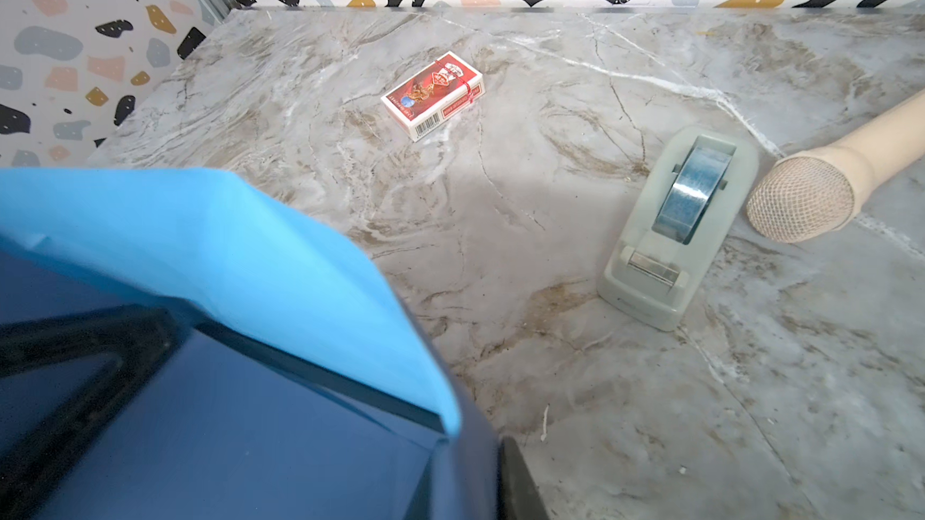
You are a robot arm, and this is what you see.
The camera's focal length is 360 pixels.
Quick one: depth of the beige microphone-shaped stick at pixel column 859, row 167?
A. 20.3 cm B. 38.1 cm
A
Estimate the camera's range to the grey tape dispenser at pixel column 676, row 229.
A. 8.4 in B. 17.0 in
A
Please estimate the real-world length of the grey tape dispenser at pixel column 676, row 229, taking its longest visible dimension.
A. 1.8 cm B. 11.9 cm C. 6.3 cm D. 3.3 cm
B
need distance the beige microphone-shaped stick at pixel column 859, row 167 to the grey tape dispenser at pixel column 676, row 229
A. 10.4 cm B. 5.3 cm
A
